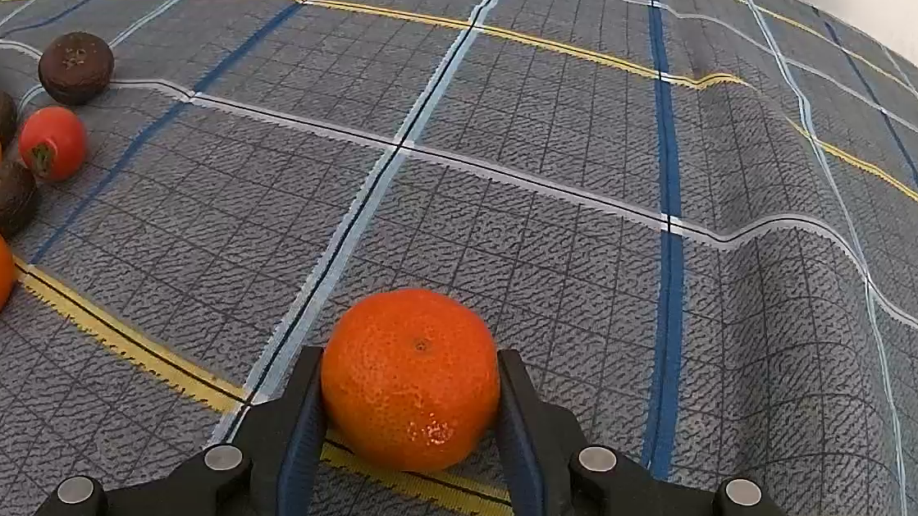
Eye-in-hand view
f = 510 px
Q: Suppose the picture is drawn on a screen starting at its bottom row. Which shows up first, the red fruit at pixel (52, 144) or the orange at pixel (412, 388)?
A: the orange
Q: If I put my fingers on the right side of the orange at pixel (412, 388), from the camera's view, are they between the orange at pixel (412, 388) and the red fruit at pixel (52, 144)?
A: no
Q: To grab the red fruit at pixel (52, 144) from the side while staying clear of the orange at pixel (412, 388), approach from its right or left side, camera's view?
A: left
